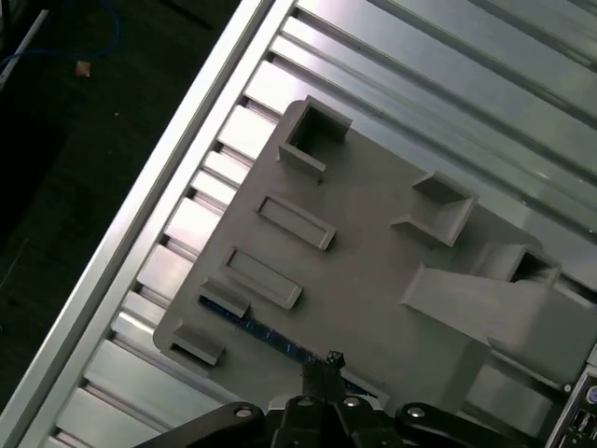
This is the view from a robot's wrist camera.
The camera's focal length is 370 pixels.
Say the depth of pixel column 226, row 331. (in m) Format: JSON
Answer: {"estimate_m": 0.262}
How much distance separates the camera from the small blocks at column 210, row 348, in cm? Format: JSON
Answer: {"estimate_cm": 25.0}
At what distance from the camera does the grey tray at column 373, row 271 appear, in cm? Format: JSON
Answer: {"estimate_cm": 26.5}
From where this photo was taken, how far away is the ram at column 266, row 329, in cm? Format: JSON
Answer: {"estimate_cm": 25.6}
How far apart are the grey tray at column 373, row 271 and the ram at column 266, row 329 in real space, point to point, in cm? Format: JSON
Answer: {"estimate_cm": 8.6}
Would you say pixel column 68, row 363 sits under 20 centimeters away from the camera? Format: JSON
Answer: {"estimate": false}
